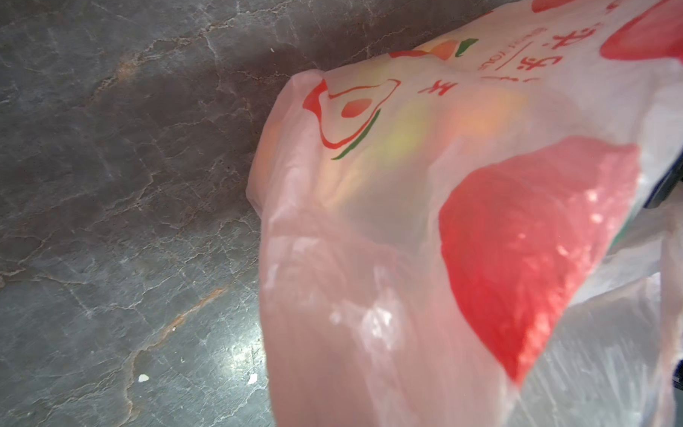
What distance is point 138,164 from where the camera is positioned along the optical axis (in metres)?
0.19

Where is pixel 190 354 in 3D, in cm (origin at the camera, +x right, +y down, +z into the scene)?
(-12.0, 10.4, 20.0)

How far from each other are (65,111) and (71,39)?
4.7 centimetres

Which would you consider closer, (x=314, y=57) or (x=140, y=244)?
(x=140, y=244)

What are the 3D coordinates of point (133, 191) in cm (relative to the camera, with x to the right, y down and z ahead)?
(-15.4, -1.5, 18.6)

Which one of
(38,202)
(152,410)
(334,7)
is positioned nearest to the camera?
(38,202)

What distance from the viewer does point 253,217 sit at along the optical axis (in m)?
0.21

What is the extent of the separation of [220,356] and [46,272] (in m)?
0.13

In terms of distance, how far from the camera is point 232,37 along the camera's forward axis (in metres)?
0.21

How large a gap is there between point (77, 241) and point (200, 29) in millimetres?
172

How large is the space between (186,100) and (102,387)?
208 millimetres

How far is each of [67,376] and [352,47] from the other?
33.0 centimetres

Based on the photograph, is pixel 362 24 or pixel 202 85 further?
pixel 362 24

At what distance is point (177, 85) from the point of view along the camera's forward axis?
0.19 metres

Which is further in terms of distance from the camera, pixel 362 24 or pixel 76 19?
pixel 362 24

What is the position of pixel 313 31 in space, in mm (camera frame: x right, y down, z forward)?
(-25, -151, 227)

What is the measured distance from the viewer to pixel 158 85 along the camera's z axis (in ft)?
0.62

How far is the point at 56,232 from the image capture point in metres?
0.17

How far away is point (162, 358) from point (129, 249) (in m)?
0.08

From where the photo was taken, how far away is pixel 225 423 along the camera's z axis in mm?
209

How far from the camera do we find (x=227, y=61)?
205 mm

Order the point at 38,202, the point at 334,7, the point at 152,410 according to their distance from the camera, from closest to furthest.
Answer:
the point at 38,202 < the point at 152,410 < the point at 334,7

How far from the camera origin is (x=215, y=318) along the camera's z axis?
0.673 feet
